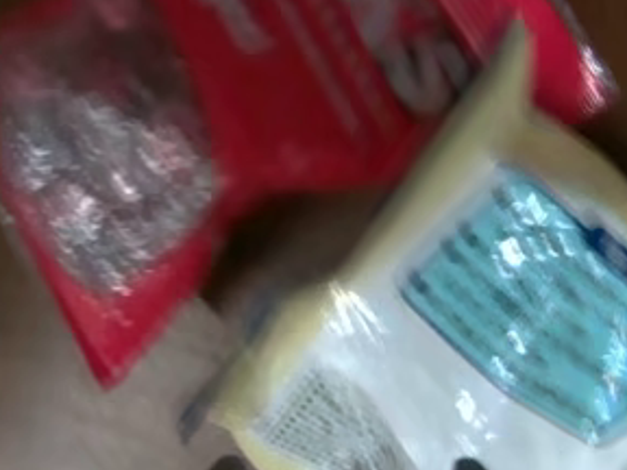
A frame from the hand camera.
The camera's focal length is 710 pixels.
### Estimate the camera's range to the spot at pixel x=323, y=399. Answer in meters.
0.158

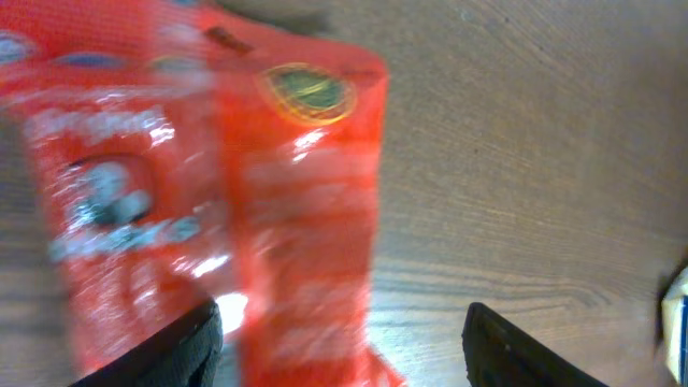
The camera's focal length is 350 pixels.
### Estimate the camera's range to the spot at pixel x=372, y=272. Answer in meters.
0.172

